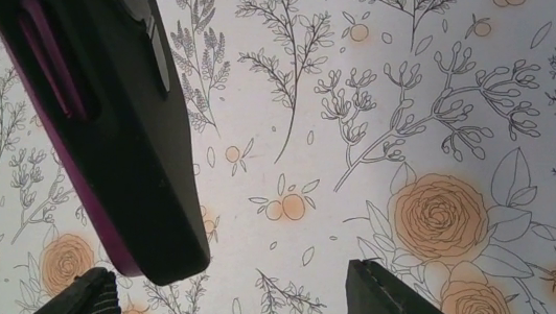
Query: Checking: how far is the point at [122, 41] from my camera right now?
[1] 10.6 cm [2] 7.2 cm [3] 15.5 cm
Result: [2] 7.2 cm
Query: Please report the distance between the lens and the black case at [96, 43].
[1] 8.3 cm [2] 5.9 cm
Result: [2] 5.9 cm
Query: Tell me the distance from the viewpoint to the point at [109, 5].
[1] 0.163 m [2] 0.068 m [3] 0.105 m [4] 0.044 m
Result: [2] 0.068 m
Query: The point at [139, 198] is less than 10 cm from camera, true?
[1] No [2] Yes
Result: [2] Yes
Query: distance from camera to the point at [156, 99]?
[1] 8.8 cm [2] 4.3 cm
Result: [1] 8.8 cm
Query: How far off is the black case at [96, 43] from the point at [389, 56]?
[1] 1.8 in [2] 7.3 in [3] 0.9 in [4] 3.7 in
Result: [2] 7.3 in
